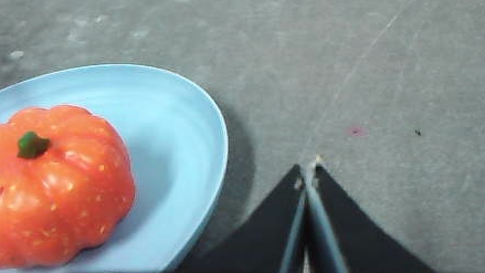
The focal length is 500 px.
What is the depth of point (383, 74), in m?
0.340
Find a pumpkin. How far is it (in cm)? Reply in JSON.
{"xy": [41, 190], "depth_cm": 21.5}
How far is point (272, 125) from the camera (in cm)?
31.2
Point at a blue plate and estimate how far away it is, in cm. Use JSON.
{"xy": [169, 122], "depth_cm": 31.6}
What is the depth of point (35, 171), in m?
0.220
